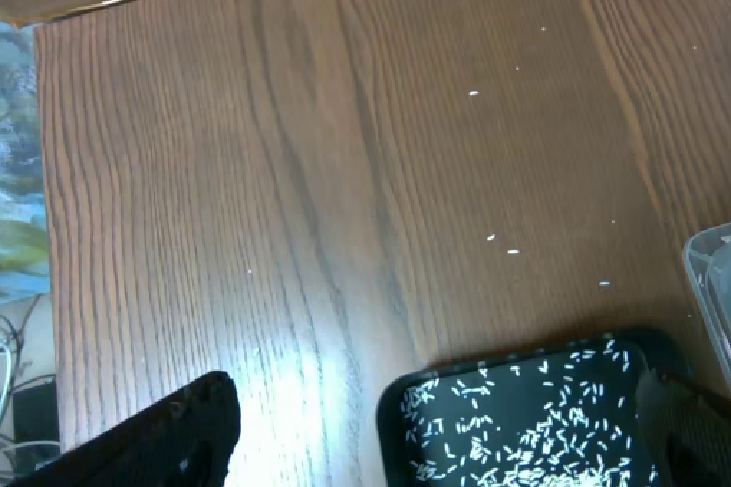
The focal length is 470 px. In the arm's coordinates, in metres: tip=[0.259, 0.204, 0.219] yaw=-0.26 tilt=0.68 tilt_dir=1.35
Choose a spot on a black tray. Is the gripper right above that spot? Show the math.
Black tray: pixel (509, 391)
Where the gripper would land: (441, 351)
Error right in the image ≈ 0.046 m
Error up in the image ≈ -0.025 m
Image right, in the arm's axes = (cos(yaw), sin(yaw)) = (cos(-0.26), sin(-0.26)) = (0.966, -0.257)
Image up, in the arm's axes = (-sin(yaw), cos(yaw)) = (0.257, 0.966)
Move = error right × image right + error up × image up = 0.046 × (0.966, -0.257) + (-0.025) × (0.257, 0.966) = (0.038, -0.036) m
Target = tip + move = (0.259, 0.204) + (0.038, -0.036) = (0.297, 0.168) m
Distance to move = √(0.038² + (-0.036)²) = 0.052 m
Lined up (within 0.02 m)? 0.052 ≥ 0.02, so no
